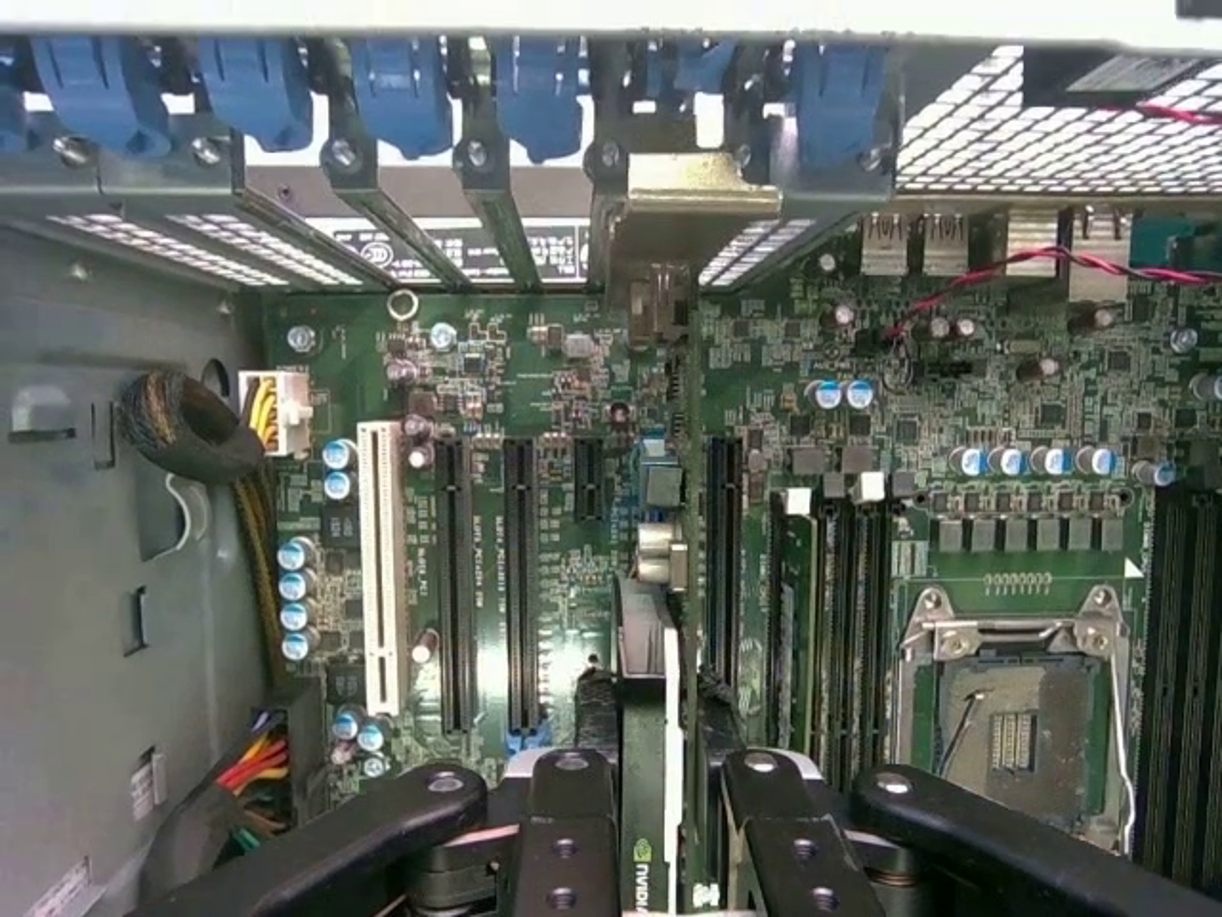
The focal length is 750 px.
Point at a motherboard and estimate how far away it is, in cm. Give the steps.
Position in the image: (888, 530)
Endpoints: (279, 511), (1150, 564)
Span in the image = sqrt((1150 - 279)^2 + (564 - 511)^2) = 873 px
True span ≈ 27.4 cm
Distance = focal length * true span / span in the image = 750 * 27.4 / 873 = 23.5 cm
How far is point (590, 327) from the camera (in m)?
0.226
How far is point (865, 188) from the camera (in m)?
0.118
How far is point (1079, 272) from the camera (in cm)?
19.9
